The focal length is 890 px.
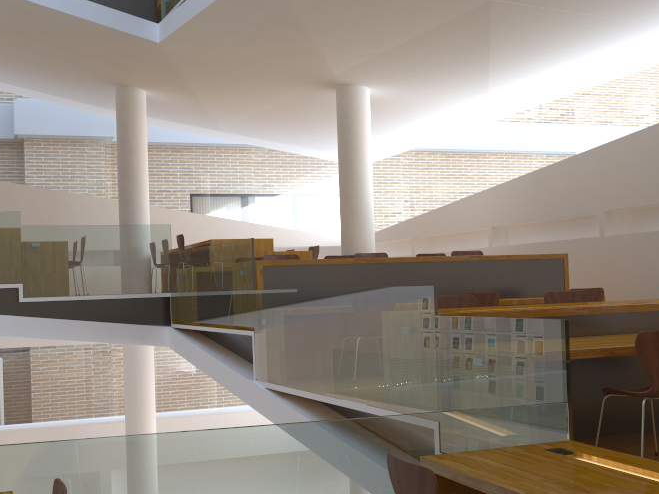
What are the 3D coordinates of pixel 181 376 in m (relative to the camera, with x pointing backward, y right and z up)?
(-14.58, -2.45, -2.15)

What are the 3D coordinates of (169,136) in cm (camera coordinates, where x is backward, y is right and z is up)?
(-1473, -266, 184)

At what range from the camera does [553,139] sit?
10.4 meters

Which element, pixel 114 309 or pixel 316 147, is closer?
pixel 114 309

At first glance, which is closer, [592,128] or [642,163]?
[642,163]

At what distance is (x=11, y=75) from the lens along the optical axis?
13145 millimetres

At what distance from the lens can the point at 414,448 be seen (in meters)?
3.80

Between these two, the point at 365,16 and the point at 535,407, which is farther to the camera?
the point at 365,16

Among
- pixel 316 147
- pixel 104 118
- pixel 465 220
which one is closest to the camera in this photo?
pixel 465 220

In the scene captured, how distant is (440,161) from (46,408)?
7188mm

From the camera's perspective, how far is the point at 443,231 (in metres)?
12.6

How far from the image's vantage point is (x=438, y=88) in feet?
36.0

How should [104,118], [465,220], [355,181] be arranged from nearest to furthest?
[355,181] → [465,220] → [104,118]

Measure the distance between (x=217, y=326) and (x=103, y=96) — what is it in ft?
19.8

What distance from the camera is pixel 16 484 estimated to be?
332 centimetres

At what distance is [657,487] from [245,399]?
197 inches

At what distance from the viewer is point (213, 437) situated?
3.55m

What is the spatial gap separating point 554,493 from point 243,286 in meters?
5.03

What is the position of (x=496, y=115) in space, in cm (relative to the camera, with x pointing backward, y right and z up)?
(-1155, 215, 169)

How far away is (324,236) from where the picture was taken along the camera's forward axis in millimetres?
15382

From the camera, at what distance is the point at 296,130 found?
46.4ft

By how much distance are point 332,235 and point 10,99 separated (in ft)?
19.0

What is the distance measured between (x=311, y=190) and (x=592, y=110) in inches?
262
